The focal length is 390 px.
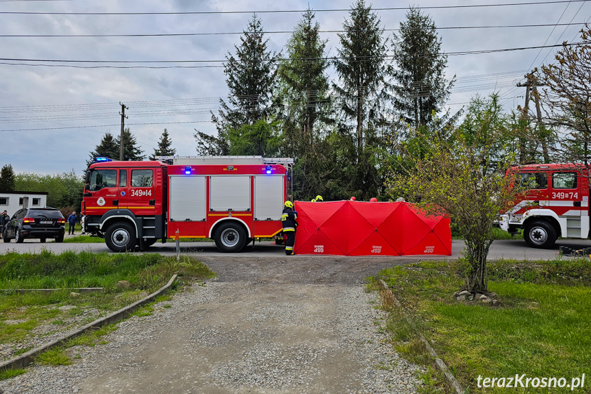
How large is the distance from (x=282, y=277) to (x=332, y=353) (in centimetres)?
481

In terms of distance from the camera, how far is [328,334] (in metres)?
5.38

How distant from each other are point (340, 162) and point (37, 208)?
1683 centimetres

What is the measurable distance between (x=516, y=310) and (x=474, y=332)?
1550 millimetres

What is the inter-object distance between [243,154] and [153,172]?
1042cm

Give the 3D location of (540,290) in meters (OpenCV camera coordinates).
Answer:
(4.83, 1.84, 7.64)

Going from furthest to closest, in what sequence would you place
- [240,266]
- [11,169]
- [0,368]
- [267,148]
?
[11,169], [267,148], [240,266], [0,368]

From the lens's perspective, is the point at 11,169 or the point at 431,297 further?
the point at 11,169

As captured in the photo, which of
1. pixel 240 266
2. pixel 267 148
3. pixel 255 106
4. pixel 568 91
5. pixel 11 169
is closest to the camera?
pixel 568 91

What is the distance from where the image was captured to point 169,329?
5645mm

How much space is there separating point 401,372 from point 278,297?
12.2 ft

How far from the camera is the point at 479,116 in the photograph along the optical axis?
19.7 m

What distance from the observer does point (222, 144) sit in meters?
29.7

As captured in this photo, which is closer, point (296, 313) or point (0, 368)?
point (0, 368)

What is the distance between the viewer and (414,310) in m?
6.28

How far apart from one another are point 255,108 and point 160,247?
16298 millimetres

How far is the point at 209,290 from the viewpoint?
8.13 m

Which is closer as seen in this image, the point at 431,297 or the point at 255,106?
the point at 431,297

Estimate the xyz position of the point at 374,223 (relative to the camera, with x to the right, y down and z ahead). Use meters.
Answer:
(2.63, 0.88, 12.83)

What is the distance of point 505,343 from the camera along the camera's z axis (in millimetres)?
4637

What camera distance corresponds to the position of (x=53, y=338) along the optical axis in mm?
5164

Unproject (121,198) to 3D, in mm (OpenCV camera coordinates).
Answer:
(-6088, 48, 13570)

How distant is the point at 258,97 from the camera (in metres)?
29.6
